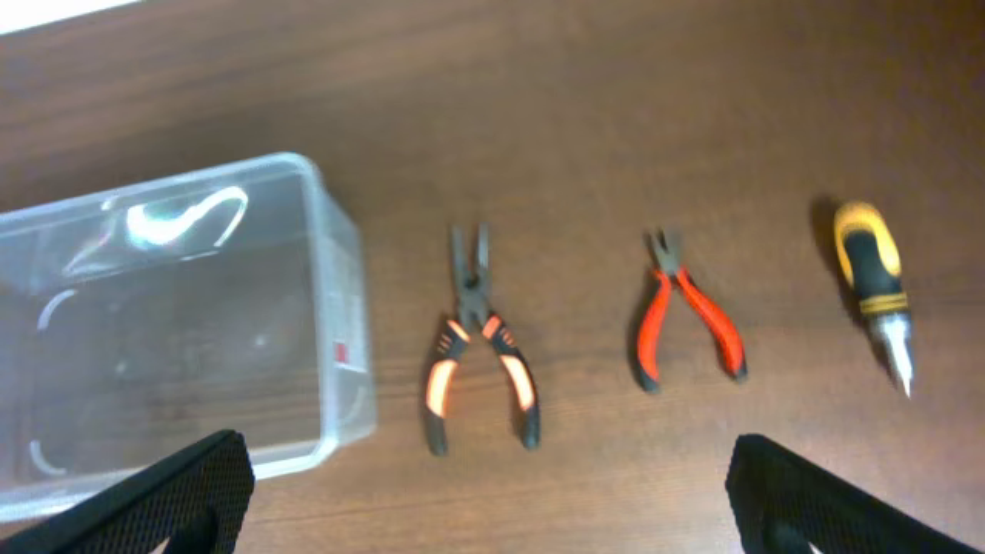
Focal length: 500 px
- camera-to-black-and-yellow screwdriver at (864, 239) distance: 31.6 cm.
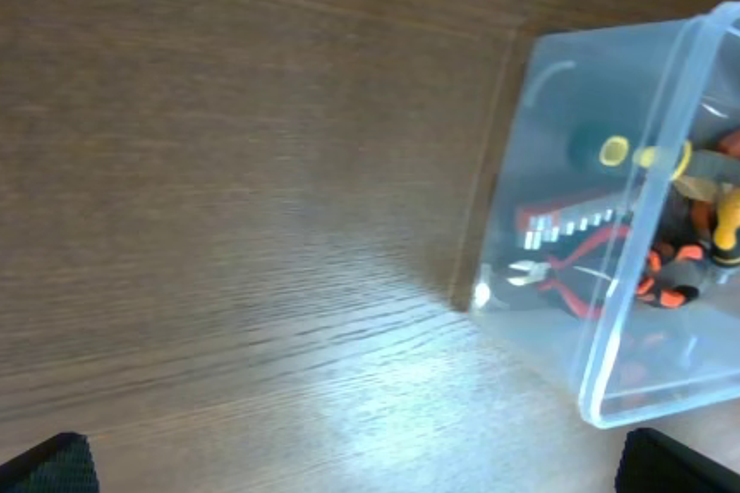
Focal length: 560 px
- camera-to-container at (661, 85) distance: 23.1 cm.
